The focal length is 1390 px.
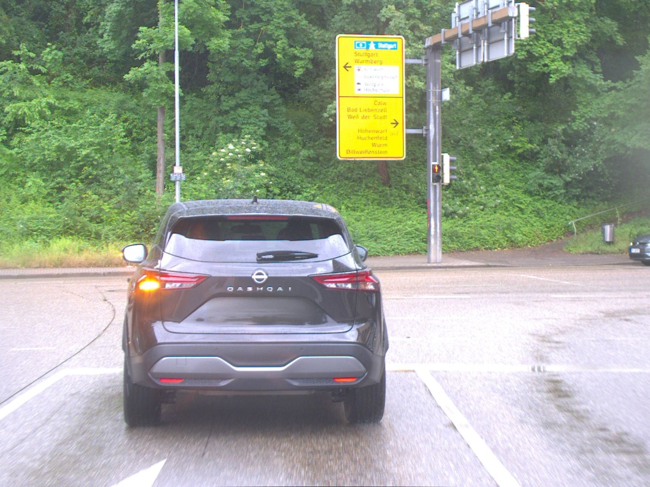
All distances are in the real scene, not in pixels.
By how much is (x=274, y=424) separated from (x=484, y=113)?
43101 mm

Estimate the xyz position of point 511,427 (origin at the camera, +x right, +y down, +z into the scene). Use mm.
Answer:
(1338, 1317, 10008)

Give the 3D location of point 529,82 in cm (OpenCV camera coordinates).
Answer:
(744, -584, 5064)

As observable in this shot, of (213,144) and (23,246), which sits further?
(213,144)

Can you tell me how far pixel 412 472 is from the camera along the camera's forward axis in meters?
8.29

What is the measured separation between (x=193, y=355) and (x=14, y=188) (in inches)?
1428

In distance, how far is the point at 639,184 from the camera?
49.5m

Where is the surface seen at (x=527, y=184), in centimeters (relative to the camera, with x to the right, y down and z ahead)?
(702, -205, 4823)

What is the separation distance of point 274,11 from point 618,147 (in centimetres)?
1205

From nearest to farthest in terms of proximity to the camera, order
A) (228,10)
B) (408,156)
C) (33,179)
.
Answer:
(408,156) < (33,179) < (228,10)

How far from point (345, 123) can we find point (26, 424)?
38.4m

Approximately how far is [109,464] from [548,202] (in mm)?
40187

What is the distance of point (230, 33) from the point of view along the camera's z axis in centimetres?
4273

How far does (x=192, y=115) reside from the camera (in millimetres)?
48752

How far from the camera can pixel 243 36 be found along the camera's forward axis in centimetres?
4476

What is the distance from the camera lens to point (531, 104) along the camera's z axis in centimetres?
5111

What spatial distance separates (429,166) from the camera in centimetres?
4776

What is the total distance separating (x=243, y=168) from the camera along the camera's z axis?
4401 centimetres

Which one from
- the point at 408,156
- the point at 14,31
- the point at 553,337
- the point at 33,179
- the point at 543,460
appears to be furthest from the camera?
the point at 14,31

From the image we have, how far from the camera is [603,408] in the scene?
1108 cm

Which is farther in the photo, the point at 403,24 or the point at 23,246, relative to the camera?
the point at 403,24

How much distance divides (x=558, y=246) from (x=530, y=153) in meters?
4.13

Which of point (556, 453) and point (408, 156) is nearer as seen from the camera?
point (556, 453)
